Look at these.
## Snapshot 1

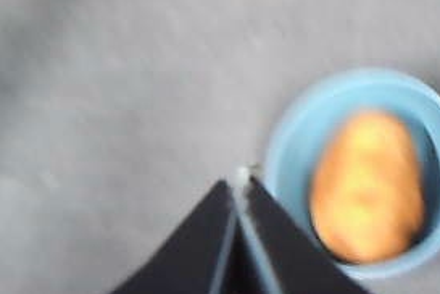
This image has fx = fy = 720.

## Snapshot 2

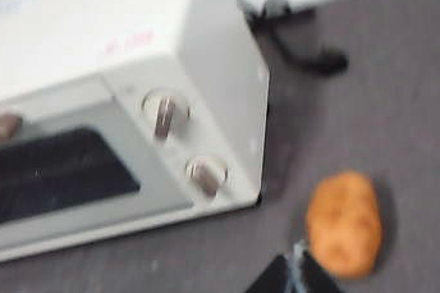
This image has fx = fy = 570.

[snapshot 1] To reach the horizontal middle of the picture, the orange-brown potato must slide left.
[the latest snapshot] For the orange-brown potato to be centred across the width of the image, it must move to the left.
